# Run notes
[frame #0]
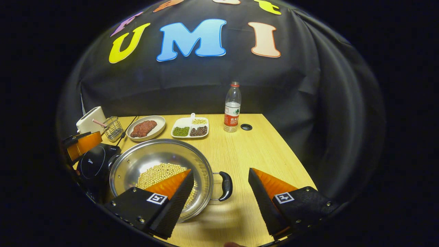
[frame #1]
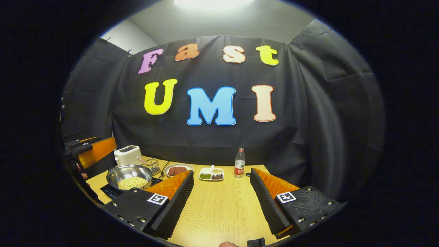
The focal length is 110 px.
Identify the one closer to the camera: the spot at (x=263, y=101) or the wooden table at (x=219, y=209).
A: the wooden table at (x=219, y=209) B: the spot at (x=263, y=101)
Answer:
A
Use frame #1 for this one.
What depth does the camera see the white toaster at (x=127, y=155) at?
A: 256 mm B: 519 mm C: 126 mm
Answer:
B
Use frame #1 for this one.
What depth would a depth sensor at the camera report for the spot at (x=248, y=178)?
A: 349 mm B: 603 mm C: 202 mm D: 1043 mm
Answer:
B
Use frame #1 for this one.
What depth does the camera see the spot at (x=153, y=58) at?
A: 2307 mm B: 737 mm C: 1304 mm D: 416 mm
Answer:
B
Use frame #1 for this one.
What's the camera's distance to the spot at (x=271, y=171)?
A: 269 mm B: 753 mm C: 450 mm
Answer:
B
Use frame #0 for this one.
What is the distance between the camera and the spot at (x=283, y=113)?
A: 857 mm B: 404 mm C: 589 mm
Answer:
C
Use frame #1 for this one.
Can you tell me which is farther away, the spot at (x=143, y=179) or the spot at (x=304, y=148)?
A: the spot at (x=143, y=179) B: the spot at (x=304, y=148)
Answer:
B
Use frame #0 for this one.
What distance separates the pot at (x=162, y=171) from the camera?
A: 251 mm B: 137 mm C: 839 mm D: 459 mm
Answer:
A
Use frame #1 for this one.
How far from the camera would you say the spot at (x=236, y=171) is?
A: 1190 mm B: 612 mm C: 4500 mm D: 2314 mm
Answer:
B
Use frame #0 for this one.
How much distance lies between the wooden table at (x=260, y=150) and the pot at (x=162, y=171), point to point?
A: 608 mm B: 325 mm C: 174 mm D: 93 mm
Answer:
B
